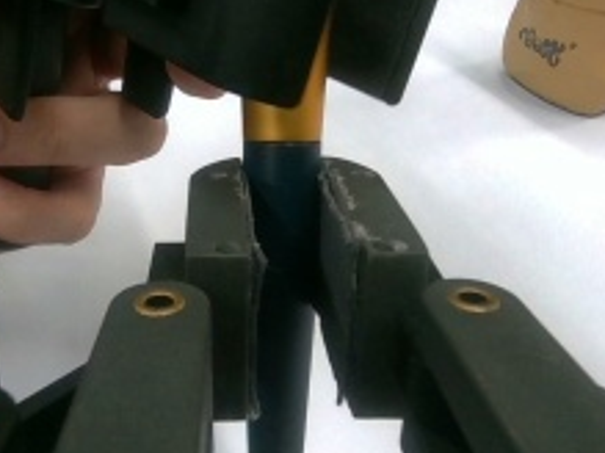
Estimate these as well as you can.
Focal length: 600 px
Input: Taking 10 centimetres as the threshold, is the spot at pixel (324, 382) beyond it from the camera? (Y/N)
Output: Y
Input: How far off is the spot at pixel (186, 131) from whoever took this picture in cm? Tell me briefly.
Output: 36.0 centimetres, roughly.
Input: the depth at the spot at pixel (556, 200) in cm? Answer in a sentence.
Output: It's about 29.2 centimetres away.
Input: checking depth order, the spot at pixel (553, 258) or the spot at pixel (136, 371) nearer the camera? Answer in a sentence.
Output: It's the spot at pixel (136, 371).
